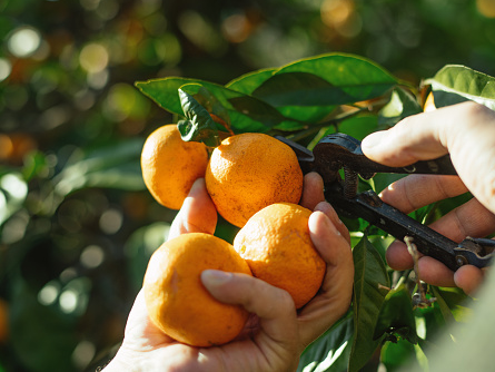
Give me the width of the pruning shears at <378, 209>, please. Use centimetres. 6.5 cm
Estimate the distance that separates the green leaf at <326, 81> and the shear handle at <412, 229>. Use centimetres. 15.0 cm
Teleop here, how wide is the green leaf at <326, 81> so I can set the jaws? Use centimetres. 3.9 cm
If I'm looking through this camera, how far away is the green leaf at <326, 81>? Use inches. 20.3 in
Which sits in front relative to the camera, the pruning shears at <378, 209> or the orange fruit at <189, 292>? the orange fruit
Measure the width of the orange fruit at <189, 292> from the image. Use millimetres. 64 mm
